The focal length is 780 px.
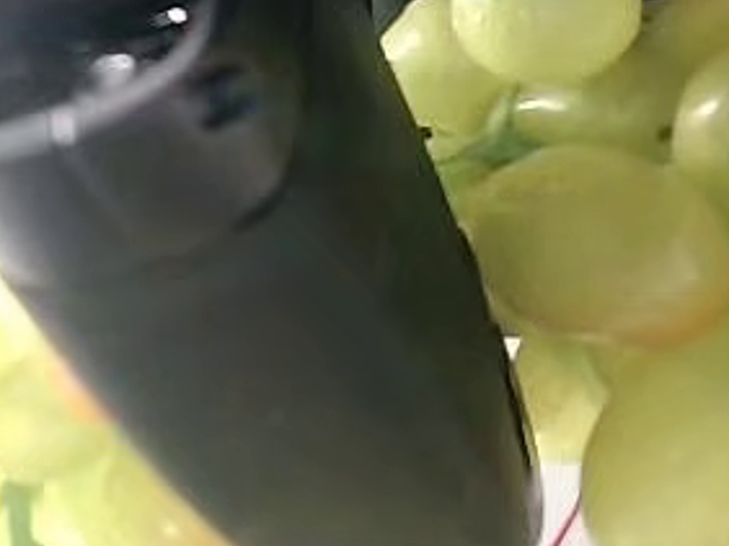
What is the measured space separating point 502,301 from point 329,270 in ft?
0.104

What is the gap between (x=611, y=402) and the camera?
8.9 cm

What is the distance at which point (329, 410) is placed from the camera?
71 mm

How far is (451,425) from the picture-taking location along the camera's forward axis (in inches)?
3.00

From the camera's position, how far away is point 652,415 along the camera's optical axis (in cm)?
8.4

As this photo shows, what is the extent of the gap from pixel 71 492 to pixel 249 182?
5.7 centimetres

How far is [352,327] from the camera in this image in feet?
0.218

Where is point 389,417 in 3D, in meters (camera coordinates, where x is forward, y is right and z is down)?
(0.073, 0.002, 0.013)

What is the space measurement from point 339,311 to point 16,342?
0.166ft

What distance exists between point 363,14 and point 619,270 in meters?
0.039

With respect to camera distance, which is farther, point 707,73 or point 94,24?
point 707,73

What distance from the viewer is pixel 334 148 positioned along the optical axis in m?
0.061

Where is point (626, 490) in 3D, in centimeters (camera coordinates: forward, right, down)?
(8.5, 2.9, 2.3)

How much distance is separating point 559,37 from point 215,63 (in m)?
0.050

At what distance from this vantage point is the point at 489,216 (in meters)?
0.089

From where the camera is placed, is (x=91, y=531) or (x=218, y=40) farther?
(x=91, y=531)

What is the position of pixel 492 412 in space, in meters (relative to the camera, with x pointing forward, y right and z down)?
(0.080, 0.013, 0.014)

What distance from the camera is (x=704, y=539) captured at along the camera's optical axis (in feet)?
0.271

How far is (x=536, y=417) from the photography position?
0.097 metres

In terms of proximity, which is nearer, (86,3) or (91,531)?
(86,3)
